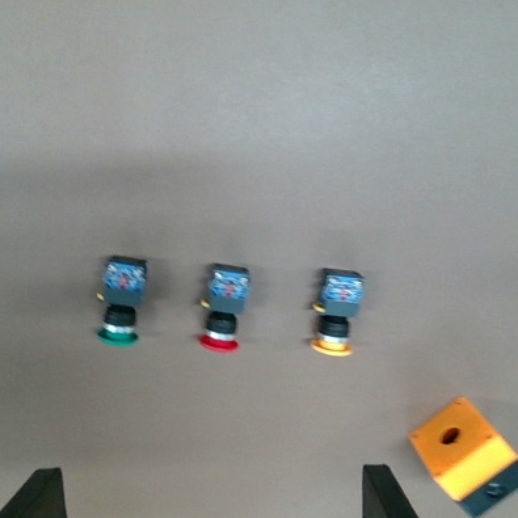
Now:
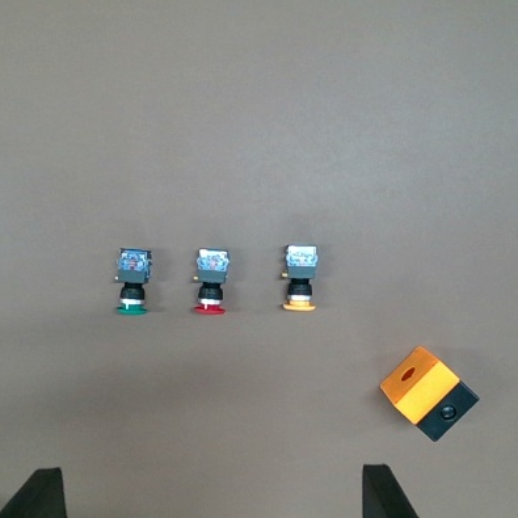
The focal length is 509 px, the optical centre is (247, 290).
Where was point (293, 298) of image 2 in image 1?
[325, 338]
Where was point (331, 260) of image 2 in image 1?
[373, 291]
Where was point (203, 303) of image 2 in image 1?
[212, 336]
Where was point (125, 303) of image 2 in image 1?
[110, 330]
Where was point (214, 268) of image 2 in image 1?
[230, 295]
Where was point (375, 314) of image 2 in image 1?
[418, 358]
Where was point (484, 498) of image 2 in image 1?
out of view
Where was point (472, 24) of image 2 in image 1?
out of view
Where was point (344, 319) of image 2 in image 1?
[380, 361]
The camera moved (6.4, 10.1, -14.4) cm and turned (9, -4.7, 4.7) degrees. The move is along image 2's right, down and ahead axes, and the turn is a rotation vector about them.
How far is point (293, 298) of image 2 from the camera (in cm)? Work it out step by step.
Same point in image 1: (325, 338)
Lens distortion: small
Corrected for the turn = (325, 338) rotated by (-9, 4.7, -4.7) degrees = (378, 413)
Shift in y = 413 − 298 = 115 px
Pixels from centre = 413 − 290 = 123 px
Depth = (focal length × move down − pixels from centre × move ahead) ÷ shift = (509 × 10.1 − 123 × (-14.4)) ÷ 115 = (5140.9 − (-1771.2)) ÷ 115 = 6912.1 ÷ 115 = 60.1 cm
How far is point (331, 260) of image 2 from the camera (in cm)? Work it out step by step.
Same point in image 1: (373, 291)
Lens distortion: small
Corrected for the turn = (373, 291) rotated by (-9, 4.7, -4.7) degrees = (423, 360)
Shift in y = 360 − 260 = 100 px
Pixels from centre = 360 − 290 = 70 px
Depth = (focal length × move down − pixels from centre × move ahead) ÷ shift = (509 × 10.1 − 70 × (-14.4)) ÷ 100 = (5140.9 − (-1008)) ÷ 100 = 6148.9 ÷ 100 = 61.5 cm
